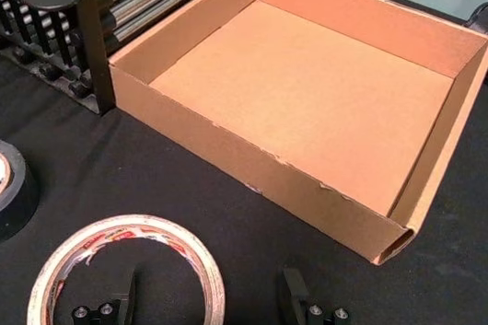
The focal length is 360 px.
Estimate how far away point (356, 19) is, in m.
0.308
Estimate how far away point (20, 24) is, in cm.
26.2
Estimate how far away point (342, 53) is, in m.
0.306
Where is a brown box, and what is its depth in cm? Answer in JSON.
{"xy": [327, 94], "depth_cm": 27.4}
